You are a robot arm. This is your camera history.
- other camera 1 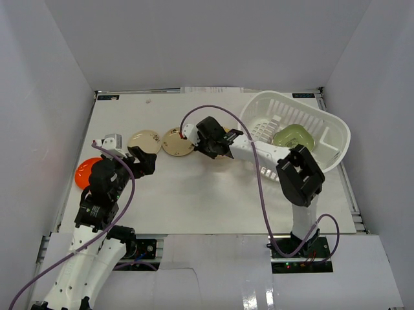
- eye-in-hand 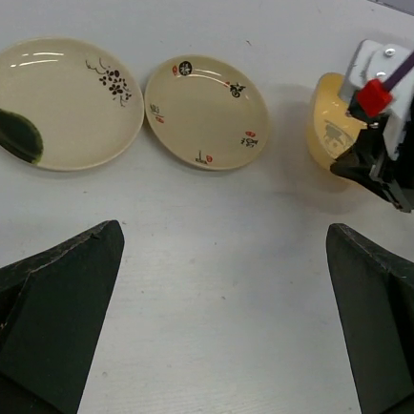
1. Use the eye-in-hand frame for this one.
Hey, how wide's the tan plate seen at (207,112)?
6.1 inches.
